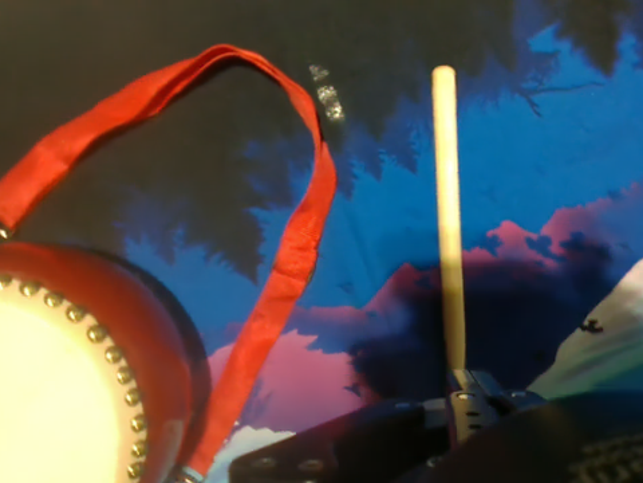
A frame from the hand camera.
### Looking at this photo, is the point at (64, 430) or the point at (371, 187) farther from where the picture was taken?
The point at (371, 187)

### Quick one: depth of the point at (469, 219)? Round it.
41 centimetres

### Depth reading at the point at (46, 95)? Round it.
42 centimetres

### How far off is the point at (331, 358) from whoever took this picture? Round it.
43 centimetres

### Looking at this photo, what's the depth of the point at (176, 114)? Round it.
41 centimetres

